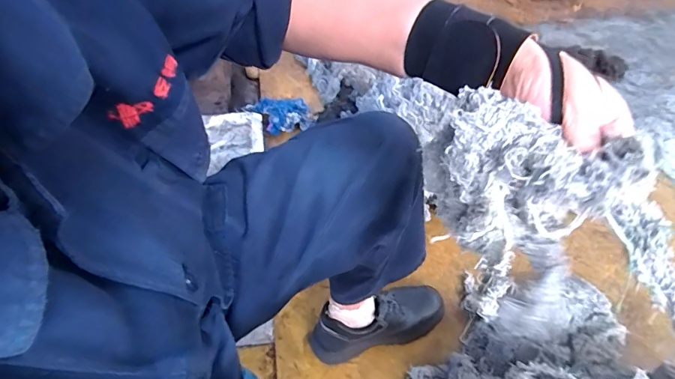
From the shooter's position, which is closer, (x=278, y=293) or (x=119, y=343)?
(x=119, y=343)

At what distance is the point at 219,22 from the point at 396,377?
0.690 metres

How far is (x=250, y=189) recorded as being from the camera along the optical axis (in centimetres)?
50.3

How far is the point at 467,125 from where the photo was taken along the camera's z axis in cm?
28.1

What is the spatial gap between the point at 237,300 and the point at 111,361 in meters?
0.288

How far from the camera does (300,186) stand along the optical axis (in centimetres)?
50.9

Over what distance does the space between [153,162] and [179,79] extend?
0.061m

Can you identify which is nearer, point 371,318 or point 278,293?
point 278,293

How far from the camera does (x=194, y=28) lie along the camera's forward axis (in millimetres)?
313

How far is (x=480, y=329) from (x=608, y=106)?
0.650 meters

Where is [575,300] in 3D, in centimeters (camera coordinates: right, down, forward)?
(45.2, 21.1, 82.2)

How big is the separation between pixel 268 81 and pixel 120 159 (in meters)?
1.201

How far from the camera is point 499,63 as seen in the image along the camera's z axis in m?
0.303

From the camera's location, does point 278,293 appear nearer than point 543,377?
Yes

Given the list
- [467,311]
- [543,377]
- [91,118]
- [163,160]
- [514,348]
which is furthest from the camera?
[467,311]

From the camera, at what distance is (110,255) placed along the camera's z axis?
24.5 cm

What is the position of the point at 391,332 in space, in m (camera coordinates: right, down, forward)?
(0.098, 0.262, 0.790)

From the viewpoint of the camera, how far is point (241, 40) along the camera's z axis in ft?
1.231

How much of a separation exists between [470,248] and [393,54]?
0.546 feet

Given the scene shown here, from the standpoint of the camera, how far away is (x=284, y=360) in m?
0.809

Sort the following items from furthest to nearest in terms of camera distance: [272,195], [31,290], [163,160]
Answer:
[272,195], [163,160], [31,290]

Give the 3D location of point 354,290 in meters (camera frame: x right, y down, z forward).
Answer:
(0.027, 0.165, 0.702)

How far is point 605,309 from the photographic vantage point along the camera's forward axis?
79.0 centimetres
